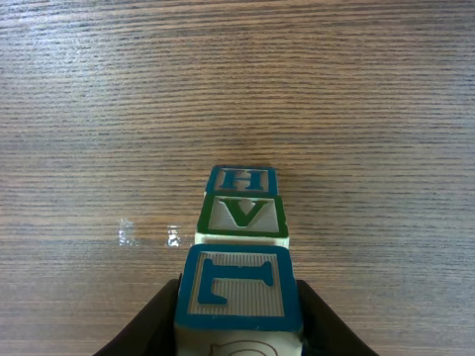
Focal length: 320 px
To point the jaws dead-on at the blue-faced top cube near (236, 282), how much should they move horizontally and vertically in the gripper's frame? Report lengths in inches. Digits only. Count right and up as positive.
Answer: [0.0, 0.5]
